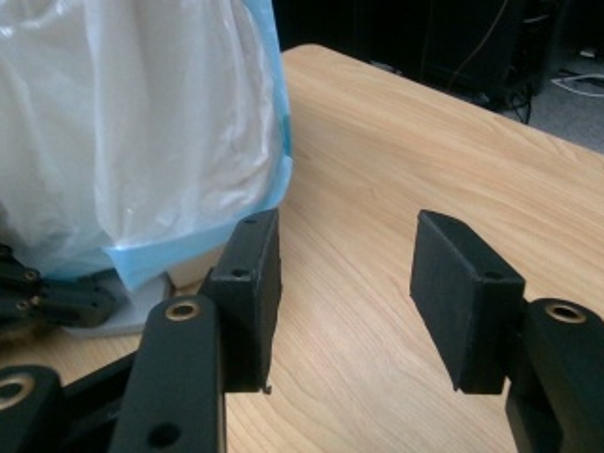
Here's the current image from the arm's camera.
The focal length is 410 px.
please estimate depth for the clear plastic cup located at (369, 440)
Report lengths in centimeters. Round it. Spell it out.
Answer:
not found
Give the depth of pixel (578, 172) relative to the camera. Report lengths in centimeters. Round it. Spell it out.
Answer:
thirty-six centimetres
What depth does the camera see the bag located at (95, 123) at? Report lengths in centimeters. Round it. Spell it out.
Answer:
nineteen centimetres
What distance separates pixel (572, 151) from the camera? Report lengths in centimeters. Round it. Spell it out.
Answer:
thirty-eight centimetres
